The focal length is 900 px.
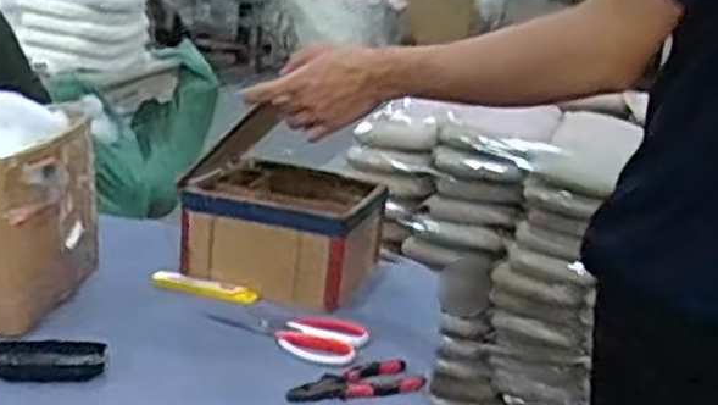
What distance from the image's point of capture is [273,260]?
3.720ft

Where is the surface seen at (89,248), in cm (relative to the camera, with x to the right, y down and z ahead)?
(-32.9, 5.7, 112.7)

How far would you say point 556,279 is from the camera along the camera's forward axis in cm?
185.9

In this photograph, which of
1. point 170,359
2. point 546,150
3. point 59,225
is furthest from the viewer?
point 546,150

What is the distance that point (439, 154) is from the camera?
2034 mm

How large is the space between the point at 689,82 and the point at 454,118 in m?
1.03

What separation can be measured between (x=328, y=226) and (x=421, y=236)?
0.99 meters

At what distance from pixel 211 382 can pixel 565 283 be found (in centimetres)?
111.0

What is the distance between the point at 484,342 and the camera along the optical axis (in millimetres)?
2046

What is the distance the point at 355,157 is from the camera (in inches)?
83.80

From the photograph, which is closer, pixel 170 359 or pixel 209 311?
pixel 170 359

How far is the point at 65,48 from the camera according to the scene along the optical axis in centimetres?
260.3

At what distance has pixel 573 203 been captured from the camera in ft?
5.99

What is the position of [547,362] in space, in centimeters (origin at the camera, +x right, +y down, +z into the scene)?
(41.2, 34.9, 193.7)

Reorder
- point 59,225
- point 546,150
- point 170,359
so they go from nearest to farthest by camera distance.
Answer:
1. point 170,359
2. point 59,225
3. point 546,150

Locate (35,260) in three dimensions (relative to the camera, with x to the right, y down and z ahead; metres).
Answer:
(-0.343, 0.062, 0.983)

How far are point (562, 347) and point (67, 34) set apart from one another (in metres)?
1.64

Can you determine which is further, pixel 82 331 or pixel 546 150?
pixel 546 150

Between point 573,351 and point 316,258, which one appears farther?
point 573,351

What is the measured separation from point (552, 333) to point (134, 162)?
133.1 centimetres

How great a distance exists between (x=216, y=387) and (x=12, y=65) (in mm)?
1609

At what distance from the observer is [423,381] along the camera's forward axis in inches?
38.53

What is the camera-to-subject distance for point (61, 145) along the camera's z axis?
1.04 meters
